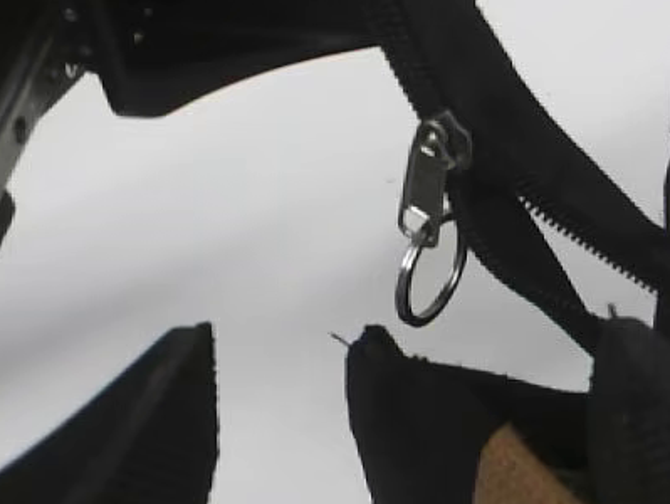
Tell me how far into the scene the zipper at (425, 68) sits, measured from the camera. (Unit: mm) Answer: Around 151 mm
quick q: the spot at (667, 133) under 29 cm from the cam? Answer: No
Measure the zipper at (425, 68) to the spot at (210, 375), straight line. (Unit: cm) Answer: Around 6.9 cm
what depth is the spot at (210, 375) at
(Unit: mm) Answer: Around 121 mm
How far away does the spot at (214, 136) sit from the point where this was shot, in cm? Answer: Around 49.7 cm
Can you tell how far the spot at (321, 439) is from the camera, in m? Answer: Around 0.359 m
